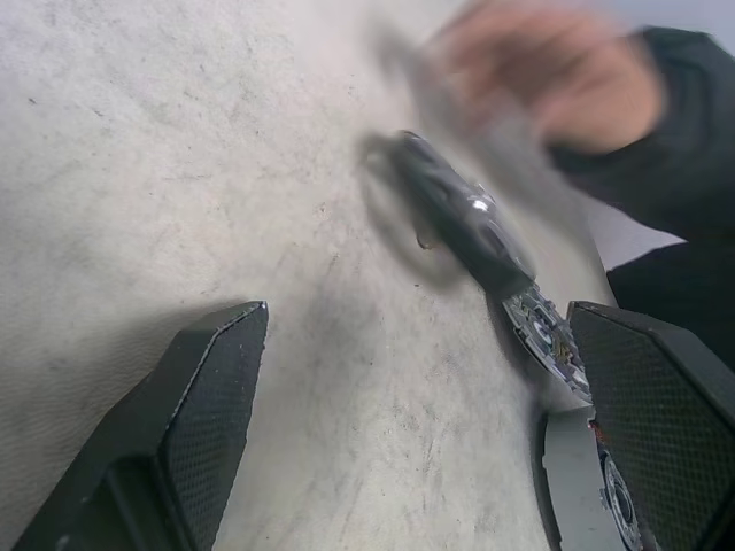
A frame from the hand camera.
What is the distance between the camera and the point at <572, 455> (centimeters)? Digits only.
18.1

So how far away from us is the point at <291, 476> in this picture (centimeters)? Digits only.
9.8

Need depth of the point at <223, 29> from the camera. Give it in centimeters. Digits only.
13.4

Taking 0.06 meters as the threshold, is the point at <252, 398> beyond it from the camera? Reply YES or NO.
YES

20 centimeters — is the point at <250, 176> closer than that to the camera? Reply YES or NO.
YES

